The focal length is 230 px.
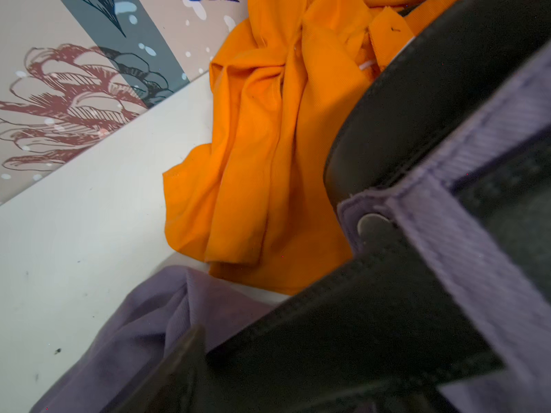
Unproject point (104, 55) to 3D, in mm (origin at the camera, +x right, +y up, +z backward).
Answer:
(-255, 212, -355)

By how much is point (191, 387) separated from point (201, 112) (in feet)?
1.143

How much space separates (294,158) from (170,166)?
18.3 centimetres

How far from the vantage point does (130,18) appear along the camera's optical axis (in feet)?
1.128

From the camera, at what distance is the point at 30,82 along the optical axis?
0.331 meters

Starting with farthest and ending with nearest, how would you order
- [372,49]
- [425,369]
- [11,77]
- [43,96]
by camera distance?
[43,96] → [11,77] → [372,49] → [425,369]

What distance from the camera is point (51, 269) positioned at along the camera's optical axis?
287 millimetres

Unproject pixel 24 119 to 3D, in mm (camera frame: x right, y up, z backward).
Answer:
(-366, 119, -352)

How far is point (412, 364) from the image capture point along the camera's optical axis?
57mm

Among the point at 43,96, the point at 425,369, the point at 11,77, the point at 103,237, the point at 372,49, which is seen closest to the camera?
the point at 425,369

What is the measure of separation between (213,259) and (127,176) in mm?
204

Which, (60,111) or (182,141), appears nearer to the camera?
(182,141)

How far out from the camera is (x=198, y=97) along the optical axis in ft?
1.225

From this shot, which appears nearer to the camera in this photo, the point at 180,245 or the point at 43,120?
the point at 180,245

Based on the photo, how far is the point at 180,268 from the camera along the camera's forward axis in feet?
0.611

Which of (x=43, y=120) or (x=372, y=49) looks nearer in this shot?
(x=372, y=49)

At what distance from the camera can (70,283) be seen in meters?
0.272

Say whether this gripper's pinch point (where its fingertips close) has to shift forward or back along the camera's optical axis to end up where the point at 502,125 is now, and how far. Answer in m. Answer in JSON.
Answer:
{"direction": "back", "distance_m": 0.050}

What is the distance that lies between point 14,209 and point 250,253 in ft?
1.249

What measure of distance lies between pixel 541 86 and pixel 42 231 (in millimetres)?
454

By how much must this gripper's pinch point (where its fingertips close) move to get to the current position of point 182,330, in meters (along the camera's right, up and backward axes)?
(-0.064, -0.027, -0.059)

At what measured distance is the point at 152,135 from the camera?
357 millimetres

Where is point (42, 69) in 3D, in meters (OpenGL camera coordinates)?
(-0.320, 0.178, -0.330)

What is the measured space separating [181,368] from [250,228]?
0.146 m

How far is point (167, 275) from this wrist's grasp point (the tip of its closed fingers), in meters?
0.128

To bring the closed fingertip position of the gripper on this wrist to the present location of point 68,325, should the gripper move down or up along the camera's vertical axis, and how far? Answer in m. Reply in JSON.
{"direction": "down", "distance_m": 0.066}

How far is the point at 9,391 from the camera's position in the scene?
0.766 ft
